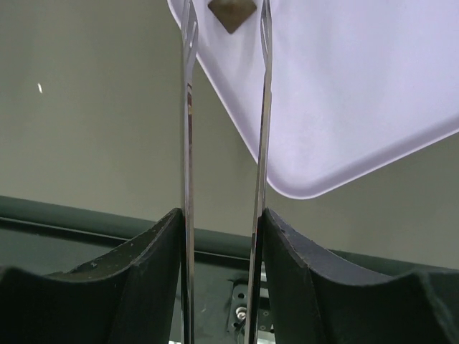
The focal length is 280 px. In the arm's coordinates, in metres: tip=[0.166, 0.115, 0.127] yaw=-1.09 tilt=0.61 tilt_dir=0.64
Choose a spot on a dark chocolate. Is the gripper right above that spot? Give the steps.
Dark chocolate: pixel (232, 11)
Going straight down, the gripper lands at: (238, 163)
Error right in the image ≈ -0.004 m
Error up in the image ≈ 0.119 m
Image right, in the arm's axes = (cos(yaw), sin(yaw)) = (cos(-1.09), sin(-1.09)) = (0.462, -0.887)
Image up, in the arm's axes = (-sin(yaw), cos(yaw)) = (0.887, 0.462)
Move = error right × image right + error up × image up = -0.004 × (0.462, -0.887) + 0.119 × (0.887, 0.462) = (0.104, 0.059) m
Target = tip + move = (0.166, 0.115) + (0.104, 0.059) = (0.270, 0.174) m
Length of the move = √(0.104² + 0.059²) = 0.120 m
Lined up (within 0.02 m)? 0.120 ≥ 0.02, so no
